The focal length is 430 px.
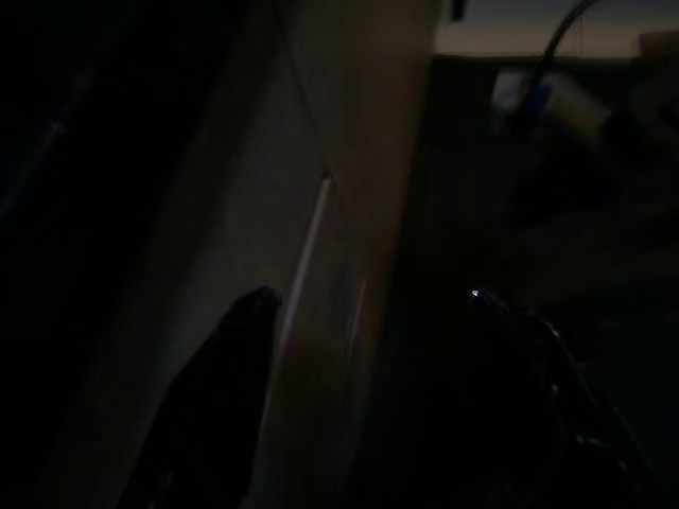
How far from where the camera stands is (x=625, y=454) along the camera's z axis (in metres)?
0.063

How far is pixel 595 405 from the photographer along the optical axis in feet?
0.230

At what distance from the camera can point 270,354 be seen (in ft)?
0.317

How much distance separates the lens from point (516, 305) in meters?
0.094

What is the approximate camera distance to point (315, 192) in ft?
0.762

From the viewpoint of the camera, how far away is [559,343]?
0.269 feet

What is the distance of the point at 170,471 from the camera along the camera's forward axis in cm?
6.5
